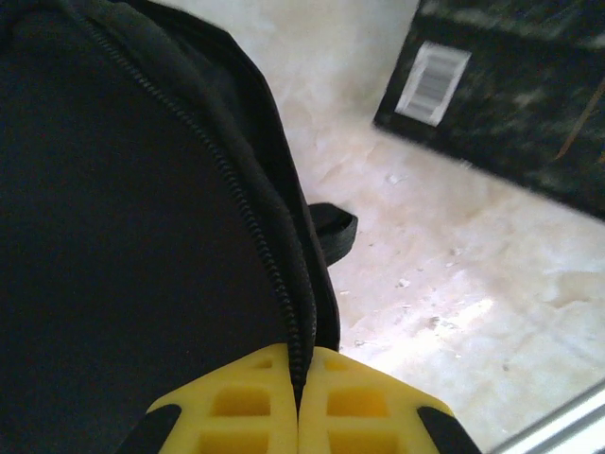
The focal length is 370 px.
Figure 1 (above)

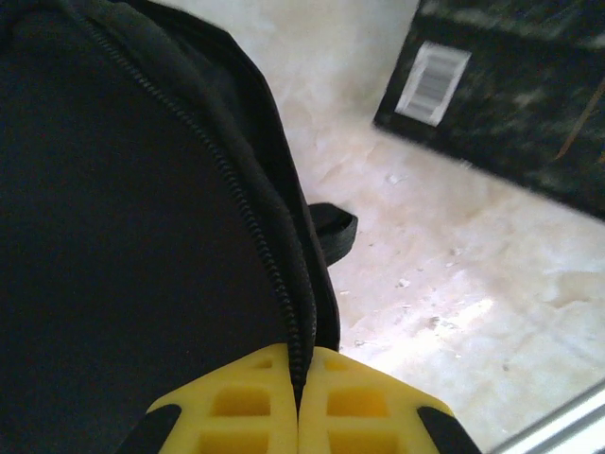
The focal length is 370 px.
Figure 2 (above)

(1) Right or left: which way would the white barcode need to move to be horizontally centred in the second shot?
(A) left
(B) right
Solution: A
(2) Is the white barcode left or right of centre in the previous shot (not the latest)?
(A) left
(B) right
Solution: B
